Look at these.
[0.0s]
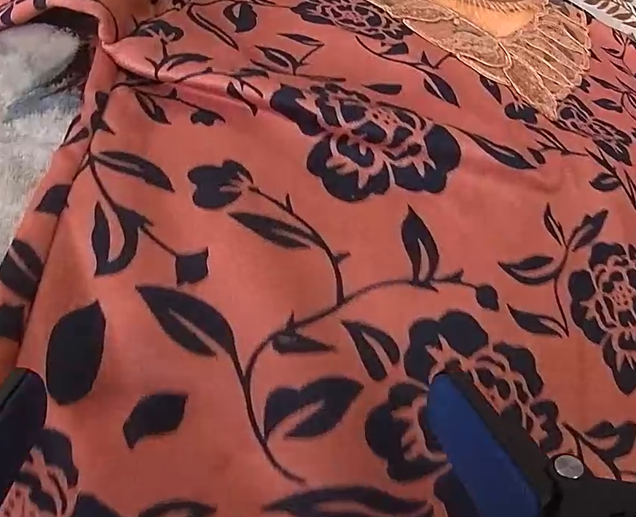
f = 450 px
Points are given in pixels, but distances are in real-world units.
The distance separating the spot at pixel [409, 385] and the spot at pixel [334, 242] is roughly 55 millimeters.
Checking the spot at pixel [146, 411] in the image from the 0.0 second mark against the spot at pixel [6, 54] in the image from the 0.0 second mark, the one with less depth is the spot at pixel [146, 411] in the image from the 0.0 second mark.
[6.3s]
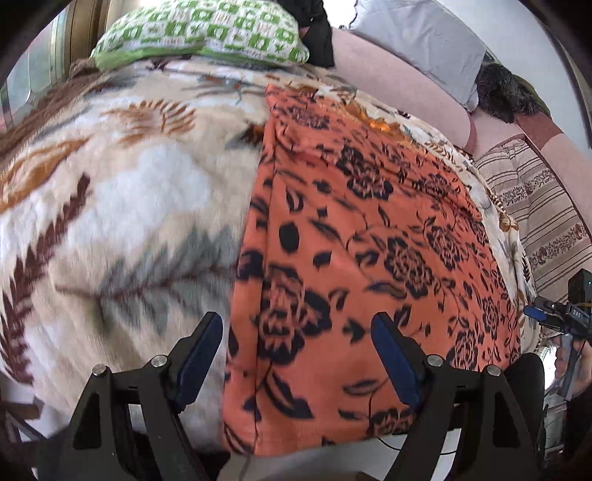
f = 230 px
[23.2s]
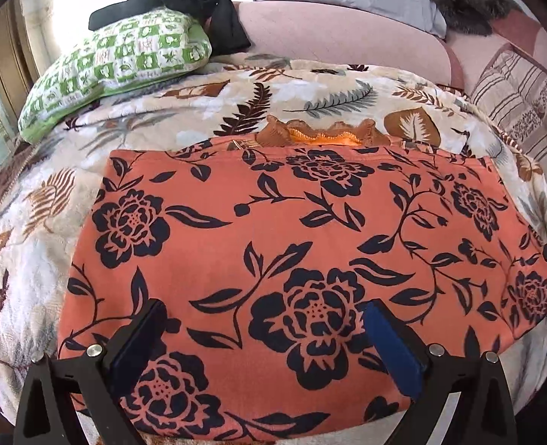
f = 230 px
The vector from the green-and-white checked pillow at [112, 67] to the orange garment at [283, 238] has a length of 481 millimeters.
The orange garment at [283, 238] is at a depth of 149 millimeters.
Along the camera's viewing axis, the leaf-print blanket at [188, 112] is 321 millimeters out.
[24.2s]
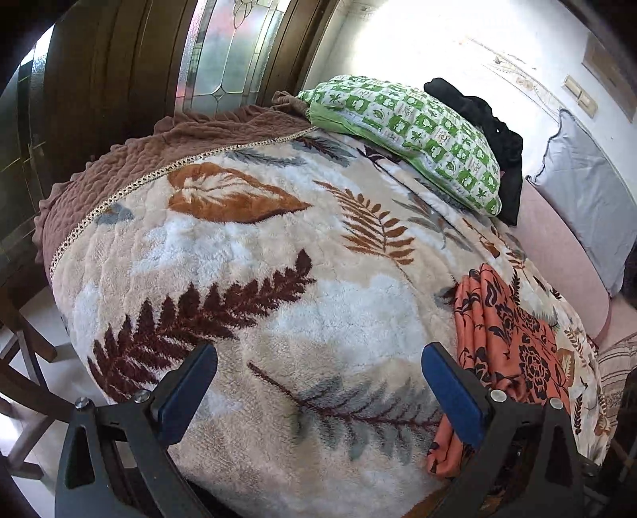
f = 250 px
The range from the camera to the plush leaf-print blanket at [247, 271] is 188 millimeters.
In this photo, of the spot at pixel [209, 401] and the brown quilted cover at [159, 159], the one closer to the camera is the spot at pixel [209, 401].
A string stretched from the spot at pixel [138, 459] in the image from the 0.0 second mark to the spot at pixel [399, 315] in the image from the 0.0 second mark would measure 94 millimeters.
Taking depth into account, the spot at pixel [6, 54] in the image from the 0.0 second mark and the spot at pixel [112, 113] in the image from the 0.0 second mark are 97 millimeters apart.
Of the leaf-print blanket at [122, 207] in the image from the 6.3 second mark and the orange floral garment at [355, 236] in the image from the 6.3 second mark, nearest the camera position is the leaf-print blanket.
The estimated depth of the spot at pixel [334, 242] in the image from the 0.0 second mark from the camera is 157 millimeters.
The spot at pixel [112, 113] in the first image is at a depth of 161 millimeters.
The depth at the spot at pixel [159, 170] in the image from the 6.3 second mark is 153 millimeters.
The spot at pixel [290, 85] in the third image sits 378 millimeters from the camera.
